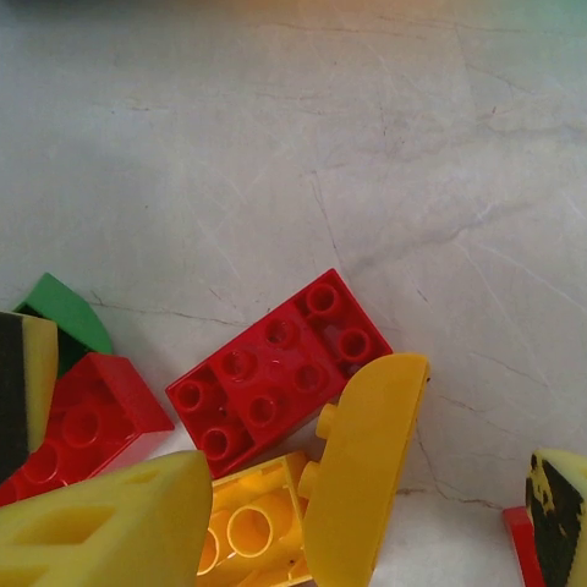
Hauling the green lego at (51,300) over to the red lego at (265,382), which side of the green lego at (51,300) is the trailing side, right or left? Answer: left
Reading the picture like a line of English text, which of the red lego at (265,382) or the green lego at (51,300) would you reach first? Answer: the green lego
